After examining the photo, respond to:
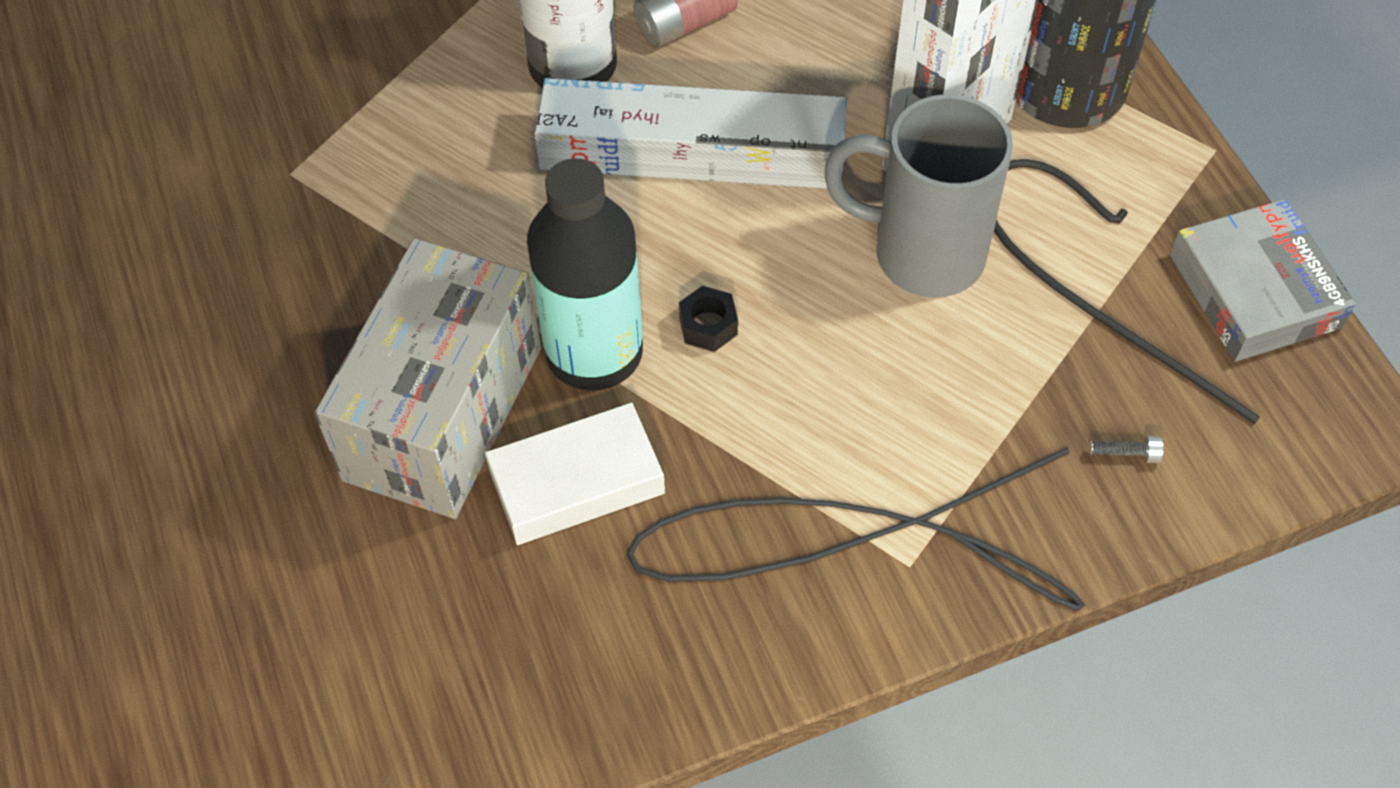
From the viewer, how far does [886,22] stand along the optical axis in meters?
1.113

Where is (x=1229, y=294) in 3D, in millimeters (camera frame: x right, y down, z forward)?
(307, -58, 964)

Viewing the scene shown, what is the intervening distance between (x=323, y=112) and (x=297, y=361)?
0.191 m

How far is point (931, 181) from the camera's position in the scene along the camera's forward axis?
910 mm

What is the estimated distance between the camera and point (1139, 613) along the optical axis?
6.058 feet

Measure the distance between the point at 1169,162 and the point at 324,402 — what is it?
1.785 feet

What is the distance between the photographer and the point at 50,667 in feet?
2.885

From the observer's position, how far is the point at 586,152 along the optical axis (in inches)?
40.58

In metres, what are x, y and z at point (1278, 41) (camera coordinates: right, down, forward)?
(0.794, -0.484, 2.286)

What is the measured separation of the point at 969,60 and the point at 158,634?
54.9 centimetres

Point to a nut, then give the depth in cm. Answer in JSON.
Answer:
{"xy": [708, 304], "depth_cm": 98.5}

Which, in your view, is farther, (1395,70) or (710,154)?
(1395,70)

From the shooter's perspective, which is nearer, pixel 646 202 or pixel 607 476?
pixel 607 476

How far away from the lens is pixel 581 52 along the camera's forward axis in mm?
1050

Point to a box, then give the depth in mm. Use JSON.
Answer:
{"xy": [575, 473], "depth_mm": 911}

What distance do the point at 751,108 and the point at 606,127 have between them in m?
0.090

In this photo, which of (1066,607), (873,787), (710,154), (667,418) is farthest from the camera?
(873,787)

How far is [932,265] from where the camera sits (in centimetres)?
97.0

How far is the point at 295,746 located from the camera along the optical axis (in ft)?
2.807
